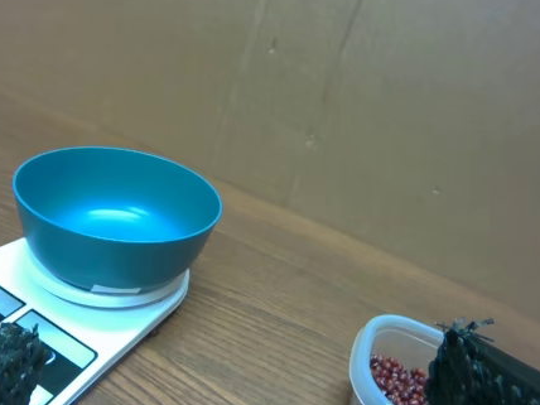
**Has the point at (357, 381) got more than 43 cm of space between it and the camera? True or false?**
False.

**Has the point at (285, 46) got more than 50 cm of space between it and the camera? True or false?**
True.

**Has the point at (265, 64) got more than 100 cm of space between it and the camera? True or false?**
False.

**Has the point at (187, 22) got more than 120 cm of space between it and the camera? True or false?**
False.

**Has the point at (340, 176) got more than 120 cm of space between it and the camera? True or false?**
False.

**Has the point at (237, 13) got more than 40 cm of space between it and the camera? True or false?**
True.

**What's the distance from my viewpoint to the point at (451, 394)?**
9.3 cm.

